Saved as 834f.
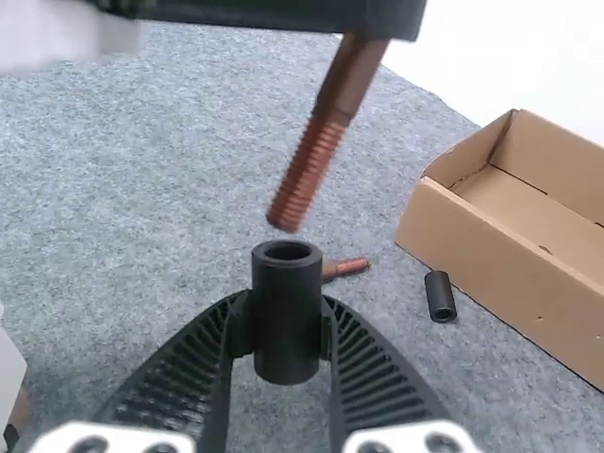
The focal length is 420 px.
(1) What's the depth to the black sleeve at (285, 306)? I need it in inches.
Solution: approx. 4.6 in
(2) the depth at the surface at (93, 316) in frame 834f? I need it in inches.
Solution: approx. 10.3 in
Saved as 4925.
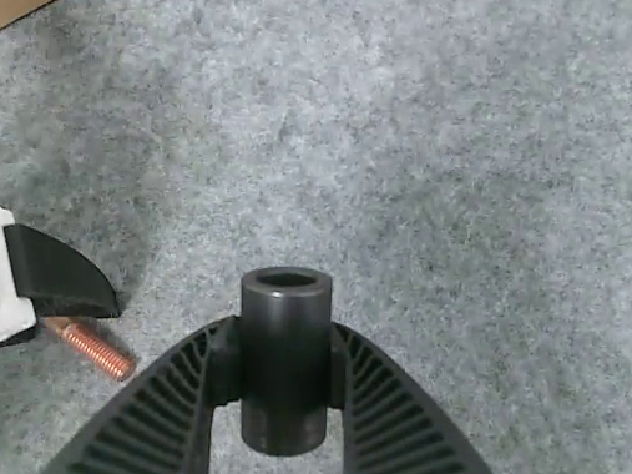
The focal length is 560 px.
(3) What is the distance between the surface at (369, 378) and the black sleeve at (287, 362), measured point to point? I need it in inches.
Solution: approx. 0.7 in
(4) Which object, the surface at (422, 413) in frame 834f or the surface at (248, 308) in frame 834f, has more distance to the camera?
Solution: the surface at (248, 308) in frame 834f
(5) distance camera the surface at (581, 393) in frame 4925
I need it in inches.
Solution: approx. 8.0 in
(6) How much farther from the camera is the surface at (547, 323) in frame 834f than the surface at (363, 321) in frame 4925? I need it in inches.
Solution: 2.7 in
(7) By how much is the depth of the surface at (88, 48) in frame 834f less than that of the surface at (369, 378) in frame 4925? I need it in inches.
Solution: 1.1 in
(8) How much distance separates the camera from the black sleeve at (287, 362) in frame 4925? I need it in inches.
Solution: approx. 4.6 in
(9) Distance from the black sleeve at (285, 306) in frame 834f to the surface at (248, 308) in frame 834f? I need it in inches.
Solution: approx. 0.5 in
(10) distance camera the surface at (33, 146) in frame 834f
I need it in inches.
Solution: approx. 14.1 in
